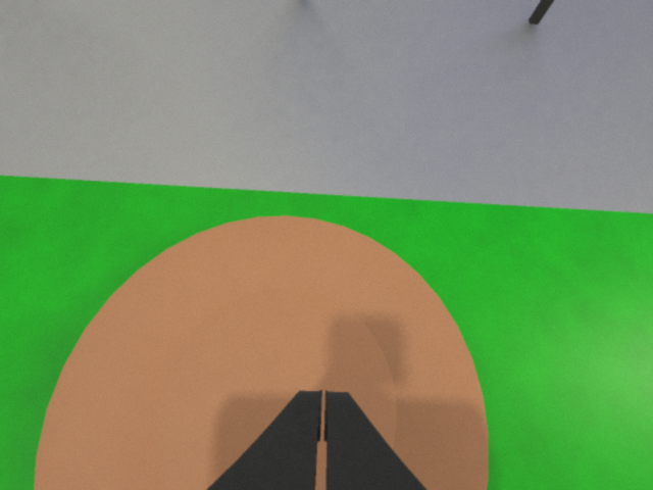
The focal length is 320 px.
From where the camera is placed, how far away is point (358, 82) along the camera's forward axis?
4.695 feet

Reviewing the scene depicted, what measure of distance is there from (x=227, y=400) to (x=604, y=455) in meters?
0.257

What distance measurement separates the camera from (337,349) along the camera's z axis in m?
0.223

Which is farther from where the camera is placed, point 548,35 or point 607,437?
point 548,35

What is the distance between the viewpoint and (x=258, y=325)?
0.737 feet

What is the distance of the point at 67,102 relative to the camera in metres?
1.201

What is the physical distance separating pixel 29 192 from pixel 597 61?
2.427 metres

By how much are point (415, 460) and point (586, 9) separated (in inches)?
110.33

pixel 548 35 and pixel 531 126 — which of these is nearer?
pixel 531 126

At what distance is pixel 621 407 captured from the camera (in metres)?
0.232

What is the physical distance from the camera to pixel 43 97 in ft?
3.933

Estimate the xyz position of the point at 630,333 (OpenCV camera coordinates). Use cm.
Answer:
(24.6, 7.2, 25.8)

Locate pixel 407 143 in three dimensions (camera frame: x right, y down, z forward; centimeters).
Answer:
(33.2, -41.6, 130.3)

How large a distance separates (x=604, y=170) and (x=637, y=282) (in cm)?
145.8

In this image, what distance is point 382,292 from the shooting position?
238 mm

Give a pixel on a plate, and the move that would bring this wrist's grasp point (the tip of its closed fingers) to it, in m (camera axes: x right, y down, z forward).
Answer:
[250, 351], offset (-0.051, 0.018, 0.103)

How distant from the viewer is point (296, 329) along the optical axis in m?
0.226

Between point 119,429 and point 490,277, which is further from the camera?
point 490,277
